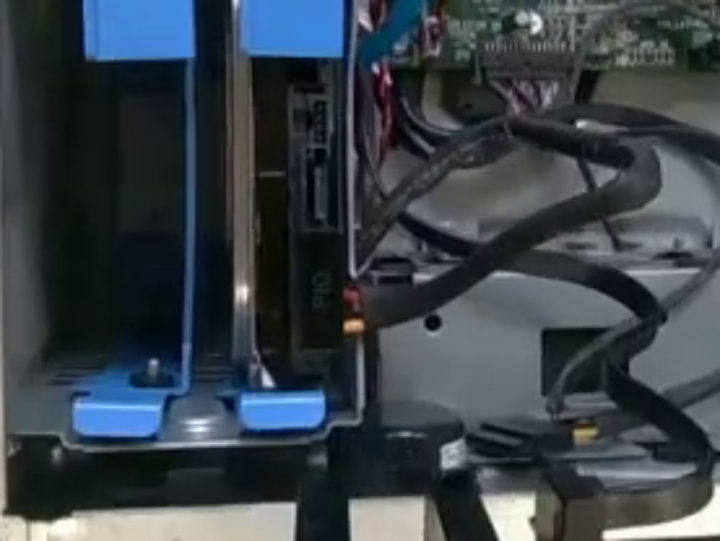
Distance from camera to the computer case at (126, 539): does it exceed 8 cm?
yep
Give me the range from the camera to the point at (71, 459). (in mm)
It's roughly 195 mm from the lens.
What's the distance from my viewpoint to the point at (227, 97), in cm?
Around 20.7 cm.
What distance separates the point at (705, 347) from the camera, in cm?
Its depth is about 27.7 cm.
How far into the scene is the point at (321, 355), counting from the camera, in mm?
The point at (321, 355) sits about 205 mm away.
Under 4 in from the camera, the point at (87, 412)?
nope
